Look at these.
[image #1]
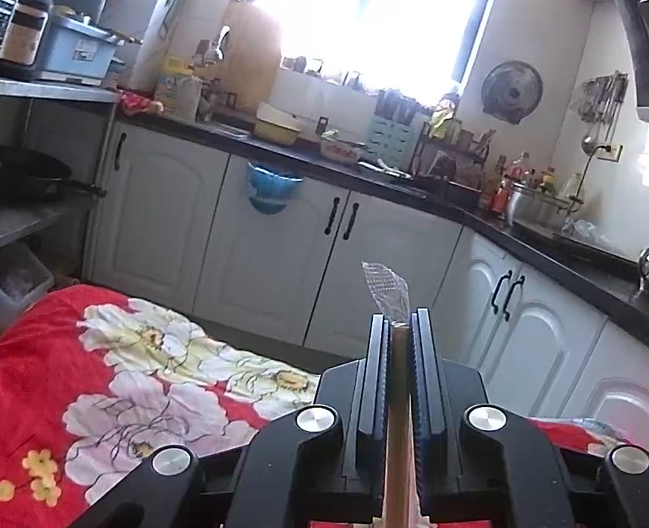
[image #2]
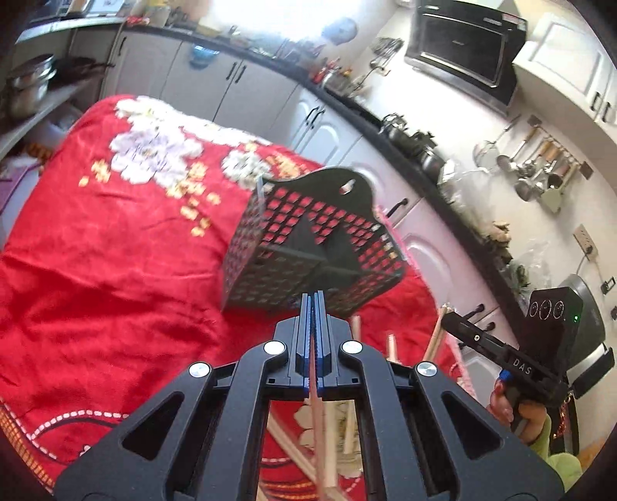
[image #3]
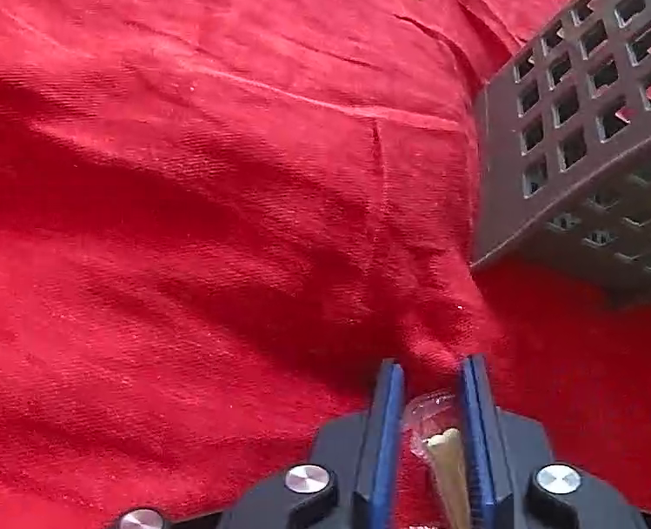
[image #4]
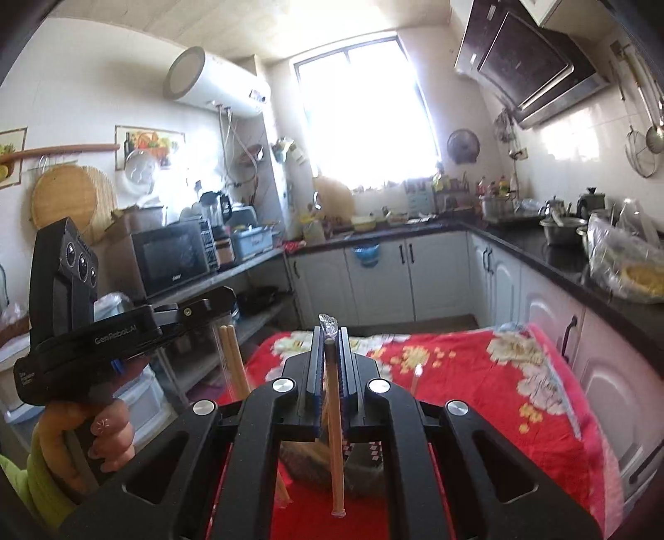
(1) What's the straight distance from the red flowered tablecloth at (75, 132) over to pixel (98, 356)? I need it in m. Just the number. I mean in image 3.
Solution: 0.04
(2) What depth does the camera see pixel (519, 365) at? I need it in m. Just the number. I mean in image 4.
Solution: 0.40
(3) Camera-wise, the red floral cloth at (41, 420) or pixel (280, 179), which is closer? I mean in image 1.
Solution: red floral cloth at (41, 420)
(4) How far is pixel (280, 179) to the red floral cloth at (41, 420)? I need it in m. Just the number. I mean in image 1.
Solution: 1.14
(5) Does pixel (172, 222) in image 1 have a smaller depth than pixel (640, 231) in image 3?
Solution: No.
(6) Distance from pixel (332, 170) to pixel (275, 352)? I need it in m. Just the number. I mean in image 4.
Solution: 1.92
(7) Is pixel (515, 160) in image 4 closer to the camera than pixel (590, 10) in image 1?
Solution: Yes.
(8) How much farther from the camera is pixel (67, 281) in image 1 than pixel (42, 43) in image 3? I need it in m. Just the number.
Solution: 1.07
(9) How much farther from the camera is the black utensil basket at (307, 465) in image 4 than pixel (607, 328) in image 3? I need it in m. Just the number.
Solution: 0.11
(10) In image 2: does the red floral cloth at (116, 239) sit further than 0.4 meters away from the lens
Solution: No.
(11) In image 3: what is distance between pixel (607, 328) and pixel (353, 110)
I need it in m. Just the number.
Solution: 0.10
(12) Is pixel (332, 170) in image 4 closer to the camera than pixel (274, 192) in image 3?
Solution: No.
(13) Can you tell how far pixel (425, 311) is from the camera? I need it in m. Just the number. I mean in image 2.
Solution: 0.44
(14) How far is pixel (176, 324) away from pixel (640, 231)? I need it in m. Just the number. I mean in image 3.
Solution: 0.11
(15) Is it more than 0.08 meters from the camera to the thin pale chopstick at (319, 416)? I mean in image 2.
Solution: Yes.
